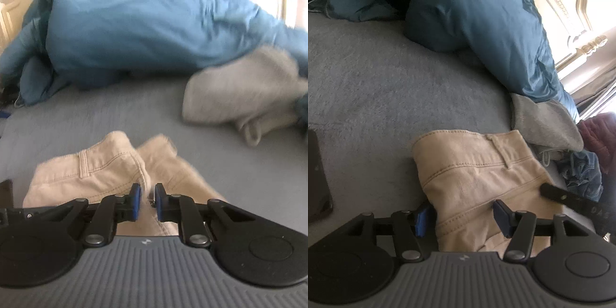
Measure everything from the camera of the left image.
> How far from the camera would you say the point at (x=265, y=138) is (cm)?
26.4
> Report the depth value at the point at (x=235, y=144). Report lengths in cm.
27.1
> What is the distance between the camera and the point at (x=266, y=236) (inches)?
2.1
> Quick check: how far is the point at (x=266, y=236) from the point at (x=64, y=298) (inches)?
2.9
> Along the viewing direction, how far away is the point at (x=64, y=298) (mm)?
31
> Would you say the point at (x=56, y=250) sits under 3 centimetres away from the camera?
no
